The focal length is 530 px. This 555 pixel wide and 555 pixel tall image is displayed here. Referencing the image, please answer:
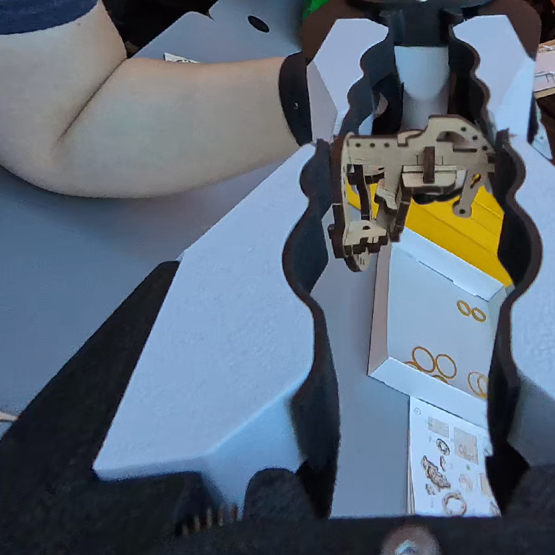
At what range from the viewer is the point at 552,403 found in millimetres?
65

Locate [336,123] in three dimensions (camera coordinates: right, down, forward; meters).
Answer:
(0.019, -0.050, 0.164)

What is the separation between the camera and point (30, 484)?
7.4 cm

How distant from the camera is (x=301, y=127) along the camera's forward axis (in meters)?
0.363

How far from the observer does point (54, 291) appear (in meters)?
0.411

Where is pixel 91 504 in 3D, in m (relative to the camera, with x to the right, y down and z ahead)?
(-0.018, 0.023, 0.071)

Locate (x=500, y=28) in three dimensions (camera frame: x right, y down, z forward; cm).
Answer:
(8.8, -10.0, 18.7)

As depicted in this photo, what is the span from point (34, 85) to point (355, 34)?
247 millimetres

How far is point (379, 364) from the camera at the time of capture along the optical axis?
475 mm

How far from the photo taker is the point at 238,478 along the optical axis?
0.073m

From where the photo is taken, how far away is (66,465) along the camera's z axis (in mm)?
75

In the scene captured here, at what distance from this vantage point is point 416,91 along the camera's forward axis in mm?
232

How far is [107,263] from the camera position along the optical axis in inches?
17.28
